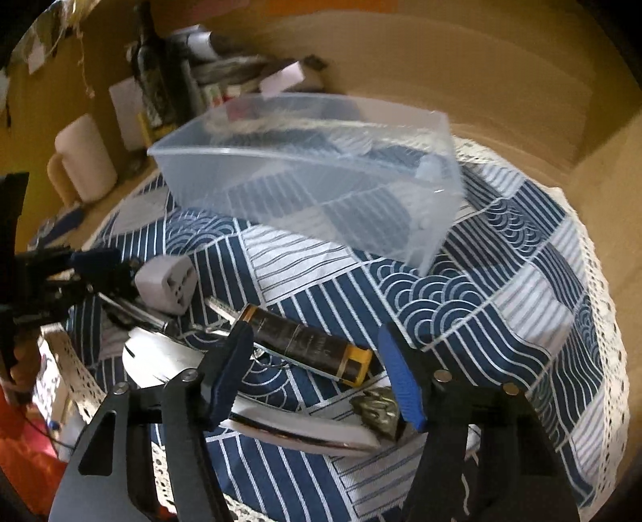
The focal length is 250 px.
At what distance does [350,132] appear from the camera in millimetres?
290

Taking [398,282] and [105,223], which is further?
[105,223]

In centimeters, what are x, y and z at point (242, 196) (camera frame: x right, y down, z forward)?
(-5.8, -5.5, 18.6)

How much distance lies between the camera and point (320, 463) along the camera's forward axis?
9.9cm

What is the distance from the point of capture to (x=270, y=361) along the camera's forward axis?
0.138m

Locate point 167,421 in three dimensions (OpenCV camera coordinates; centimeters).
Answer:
(-4.2, 4.4, 5.0)

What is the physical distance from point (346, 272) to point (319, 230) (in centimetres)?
3.8

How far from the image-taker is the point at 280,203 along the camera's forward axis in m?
0.176

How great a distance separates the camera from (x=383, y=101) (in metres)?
0.215

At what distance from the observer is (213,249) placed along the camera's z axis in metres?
0.193

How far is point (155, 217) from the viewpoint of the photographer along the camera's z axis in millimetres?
229

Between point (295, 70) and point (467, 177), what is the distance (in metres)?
0.266

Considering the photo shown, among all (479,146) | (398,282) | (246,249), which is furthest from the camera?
(479,146)

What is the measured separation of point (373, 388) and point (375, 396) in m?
0.019

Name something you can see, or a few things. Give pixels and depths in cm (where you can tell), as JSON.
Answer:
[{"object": "clear plastic box", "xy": [312, 180]}, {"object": "grey travel adapter", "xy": [166, 285], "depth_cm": 13.7}, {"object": "cream mug", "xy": [83, 161]}]

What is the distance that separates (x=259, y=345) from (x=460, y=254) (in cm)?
16.8

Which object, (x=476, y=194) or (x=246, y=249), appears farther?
(x=476, y=194)

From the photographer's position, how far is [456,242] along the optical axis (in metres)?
0.187
